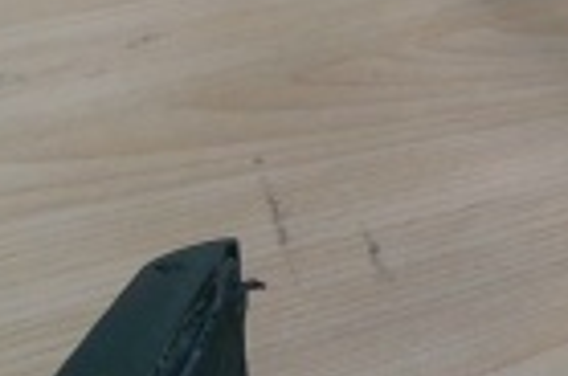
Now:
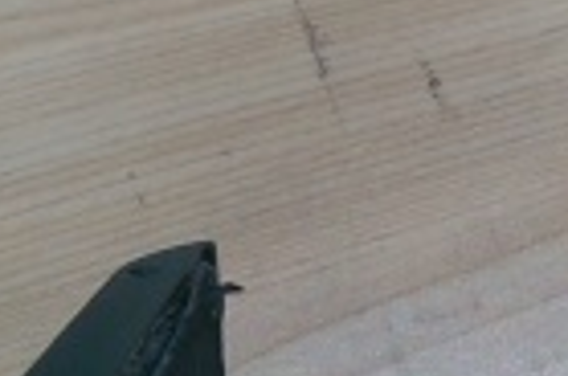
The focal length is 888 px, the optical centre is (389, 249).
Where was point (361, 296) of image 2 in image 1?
out of view
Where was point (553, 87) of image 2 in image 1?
[471, 254]
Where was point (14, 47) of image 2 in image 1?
[28, 214]
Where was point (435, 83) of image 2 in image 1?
[374, 250]
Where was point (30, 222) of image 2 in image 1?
[37, 364]
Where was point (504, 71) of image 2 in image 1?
[431, 240]
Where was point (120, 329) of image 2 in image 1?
on the gripper
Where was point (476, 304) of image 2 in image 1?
out of view
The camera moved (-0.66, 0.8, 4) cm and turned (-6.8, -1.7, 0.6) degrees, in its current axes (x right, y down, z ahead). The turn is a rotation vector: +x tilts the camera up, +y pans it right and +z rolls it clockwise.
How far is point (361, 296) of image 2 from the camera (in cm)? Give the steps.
Match in image 1: out of view, so can't triangulate
Depth ~ 16.4 cm
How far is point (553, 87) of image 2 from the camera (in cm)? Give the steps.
Match in image 1: (471, 254)
Lens distortion: small
With the camera's turn undone = (471, 254) rotated by (6.8, 1.7, -0.6) degrees = (498, 147)
Shift in y = 147 - 87 = 60 px
Pixels from centre = 147 - 249 = -102 px
Depth = (focal length * move down - pixels from centre * move ahead) / shift = (888 * 0.8 - (-102) * 4) / 60 = (710.4 - (-408)) / 60 = 1118.4 / 60 = 18.6 cm
